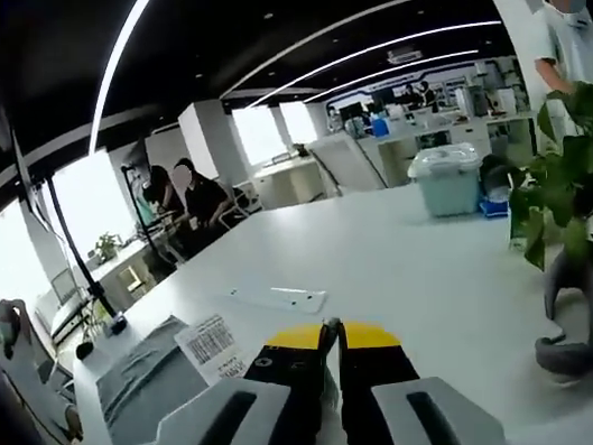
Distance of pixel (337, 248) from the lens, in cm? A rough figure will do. 58
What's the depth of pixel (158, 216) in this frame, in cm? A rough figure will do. 184
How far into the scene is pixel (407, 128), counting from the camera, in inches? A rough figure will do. 102
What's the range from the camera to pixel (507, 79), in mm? 3060
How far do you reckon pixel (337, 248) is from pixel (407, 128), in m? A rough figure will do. 2.69
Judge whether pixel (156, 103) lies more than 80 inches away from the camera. yes
